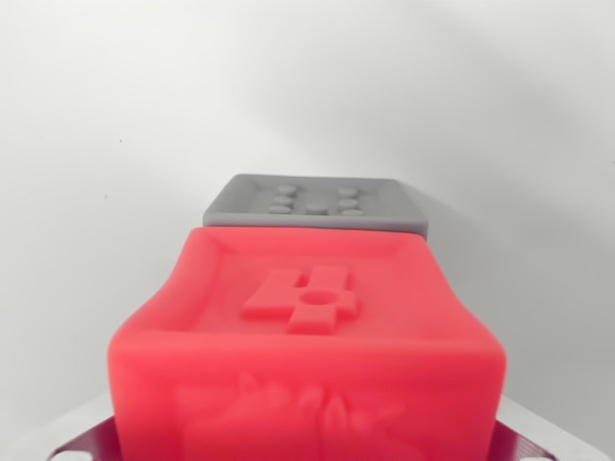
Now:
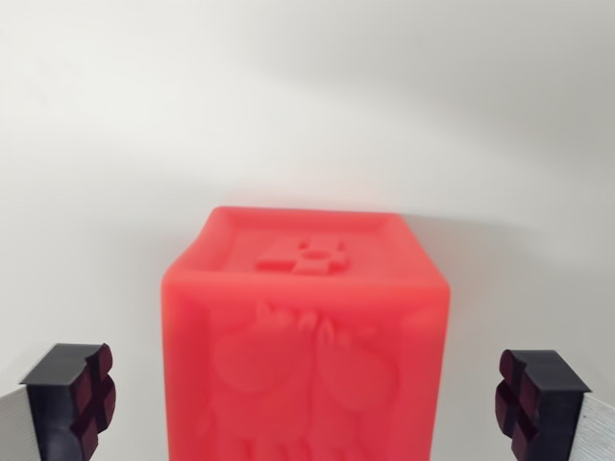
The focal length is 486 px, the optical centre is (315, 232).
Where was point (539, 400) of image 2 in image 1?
out of view
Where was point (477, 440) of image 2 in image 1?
out of view
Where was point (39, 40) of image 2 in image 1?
out of view
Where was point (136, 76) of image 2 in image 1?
out of view
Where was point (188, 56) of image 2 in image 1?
out of view
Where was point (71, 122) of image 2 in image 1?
out of view
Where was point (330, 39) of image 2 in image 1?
out of view
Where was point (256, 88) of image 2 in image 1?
out of view
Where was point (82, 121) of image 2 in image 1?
out of view
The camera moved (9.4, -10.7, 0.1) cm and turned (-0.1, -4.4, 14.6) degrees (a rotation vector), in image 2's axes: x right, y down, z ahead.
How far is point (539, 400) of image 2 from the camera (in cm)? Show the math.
Match in image 1: out of view, so can't triangulate
Depth ≈ 9.1 cm
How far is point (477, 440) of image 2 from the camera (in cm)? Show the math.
Match in image 1: out of view, so can't triangulate
Depth ≈ 15.9 cm
